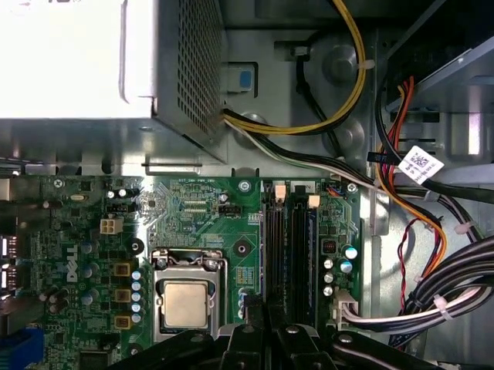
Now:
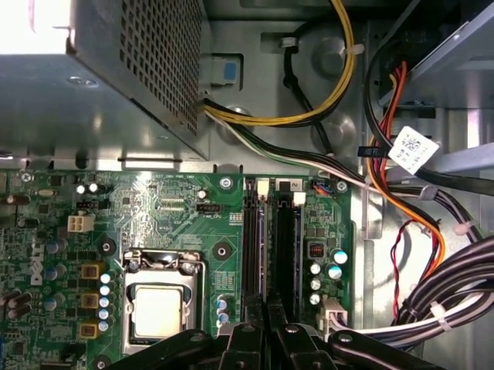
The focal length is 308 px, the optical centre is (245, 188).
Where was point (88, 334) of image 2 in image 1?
[122, 325]
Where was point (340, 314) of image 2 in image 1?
[351, 304]
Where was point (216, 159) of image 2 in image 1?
[234, 163]
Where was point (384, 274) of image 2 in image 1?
[390, 265]
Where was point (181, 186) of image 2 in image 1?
[203, 190]
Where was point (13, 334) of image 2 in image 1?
[53, 325]
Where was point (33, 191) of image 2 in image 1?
[65, 196]
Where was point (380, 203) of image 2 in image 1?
[386, 202]
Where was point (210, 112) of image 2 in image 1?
[229, 121]
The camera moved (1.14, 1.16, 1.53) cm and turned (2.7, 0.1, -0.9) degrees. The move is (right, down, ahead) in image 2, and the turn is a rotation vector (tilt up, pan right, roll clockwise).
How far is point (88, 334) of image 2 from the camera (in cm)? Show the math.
Match in image 1: (122, 325)
Lens distortion: small
Corrected for the turn = (122, 325) rotated by (-2.7, -0.1, 0.9) degrees = (116, 341)
Disparity in x = 116 - 88 = 28 px
Pixels from centre = 116 - 245 = -129 px
Depth = (focal length · move right - pixels from centre · move ahead) / disparity = (308 · 1.14 - (-129) · 1.53) / 28 = (351.12 - (-197.37)) / 28 = 548.49 / 28 = 19.6 cm
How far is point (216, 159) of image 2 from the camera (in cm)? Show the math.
Match in image 1: (234, 163)
Lens distortion: small
Corrected for the turn = (234, 163) rotated by (-2.7, -0.1, 0.9) degrees = (234, 177)
Disparity in x = 234 - 216 = 18 px
Pixels from centre = 234 - 245 = -11 px
Depth = (focal length · move right - pixels from centre · move ahead) / disparity = (308 · 1.14 - (-11) · 1.53) / 18 = (351.12 - (-16.83)) / 18 = 367.95 / 18 = 20.4 cm
